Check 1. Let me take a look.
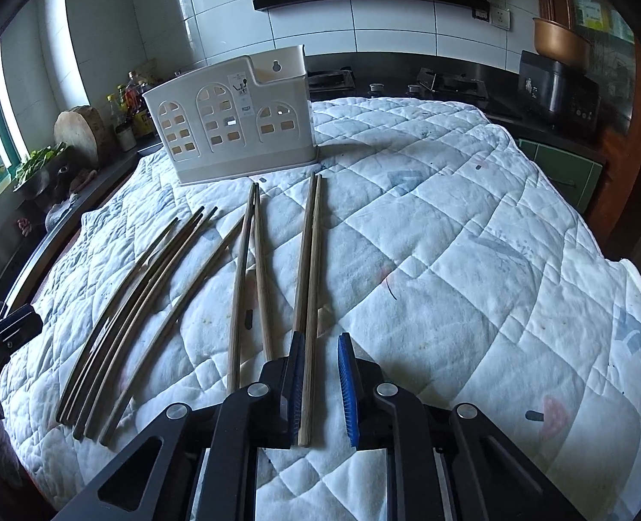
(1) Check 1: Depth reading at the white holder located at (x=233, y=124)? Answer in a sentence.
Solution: From where the picture was taken, the white holder located at (x=233, y=124) is about 25.2 centimetres away.
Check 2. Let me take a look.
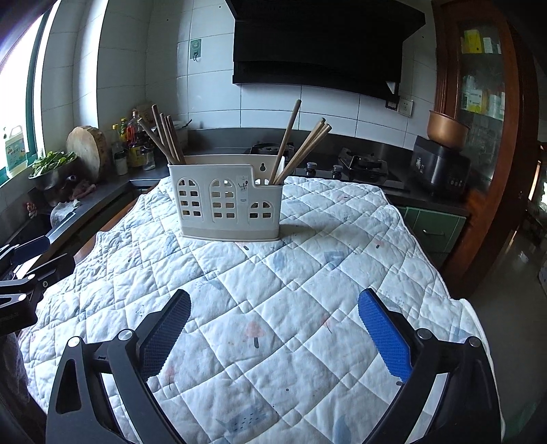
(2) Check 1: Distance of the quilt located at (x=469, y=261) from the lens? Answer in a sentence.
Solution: Along the camera's viewing axis, the quilt located at (x=469, y=261) is 16.9 centimetres out.
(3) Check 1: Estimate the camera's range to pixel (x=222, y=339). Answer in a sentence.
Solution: The distance between the lens and pixel (x=222, y=339) is 15.1 centimetres.
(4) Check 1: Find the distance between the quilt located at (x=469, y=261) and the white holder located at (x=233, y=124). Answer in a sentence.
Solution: The vector from the quilt located at (x=469, y=261) to the white holder located at (x=233, y=124) has a length of 26.5 centimetres.
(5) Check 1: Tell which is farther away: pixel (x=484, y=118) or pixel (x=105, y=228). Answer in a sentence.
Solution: Between pixel (x=484, y=118) and pixel (x=105, y=228), the more distant from the lens is pixel (x=484, y=118).
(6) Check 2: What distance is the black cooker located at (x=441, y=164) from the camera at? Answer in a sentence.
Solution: The distance from the camera to the black cooker located at (x=441, y=164) is 64.7 centimetres.
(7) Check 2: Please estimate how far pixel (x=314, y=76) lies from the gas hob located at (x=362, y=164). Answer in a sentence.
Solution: distance from pixel (x=314, y=76) to the gas hob located at (x=362, y=164) is roughly 51.8 centimetres
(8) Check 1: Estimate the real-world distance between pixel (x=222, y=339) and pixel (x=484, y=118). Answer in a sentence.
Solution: The straight-line distance between pixel (x=222, y=339) and pixel (x=484, y=118) is 57.9 centimetres.
